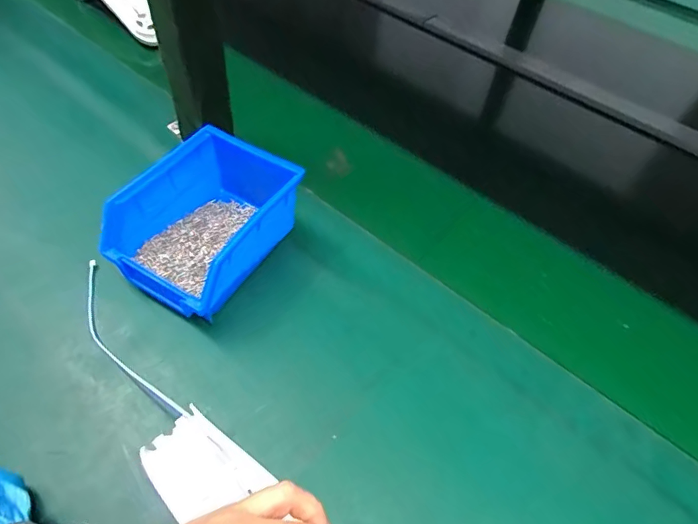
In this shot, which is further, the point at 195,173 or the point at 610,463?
the point at 195,173

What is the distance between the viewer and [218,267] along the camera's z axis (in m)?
0.332

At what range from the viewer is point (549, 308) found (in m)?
0.438

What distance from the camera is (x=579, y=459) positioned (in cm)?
32.7

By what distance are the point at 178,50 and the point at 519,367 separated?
40.6cm

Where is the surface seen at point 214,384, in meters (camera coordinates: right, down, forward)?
(-0.102, 0.093, 0.344)

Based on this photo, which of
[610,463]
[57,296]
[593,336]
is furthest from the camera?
[593,336]

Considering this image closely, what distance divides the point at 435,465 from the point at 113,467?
218 millimetres

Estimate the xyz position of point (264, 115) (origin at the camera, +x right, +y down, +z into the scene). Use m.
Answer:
(-0.091, -0.158, 0.493)

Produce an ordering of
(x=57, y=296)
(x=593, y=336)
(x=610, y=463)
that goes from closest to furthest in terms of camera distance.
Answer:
(x=610, y=463)
(x=57, y=296)
(x=593, y=336)

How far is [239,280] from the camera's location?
0.385m

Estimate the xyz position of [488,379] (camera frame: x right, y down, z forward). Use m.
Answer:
(0.110, 0.093, 0.359)

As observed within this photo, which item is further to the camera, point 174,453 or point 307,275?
point 307,275

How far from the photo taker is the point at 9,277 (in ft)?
1.238

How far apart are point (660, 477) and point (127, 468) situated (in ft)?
1.197

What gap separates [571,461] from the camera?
0.326 m

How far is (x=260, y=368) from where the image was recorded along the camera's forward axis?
35.1 cm

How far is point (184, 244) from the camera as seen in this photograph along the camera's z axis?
399 mm

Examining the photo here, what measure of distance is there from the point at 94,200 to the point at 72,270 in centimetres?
7.9

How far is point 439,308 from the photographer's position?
38.7cm

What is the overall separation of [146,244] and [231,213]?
0.270 feet

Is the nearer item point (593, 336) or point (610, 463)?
point (610, 463)

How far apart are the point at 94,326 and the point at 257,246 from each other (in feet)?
0.464
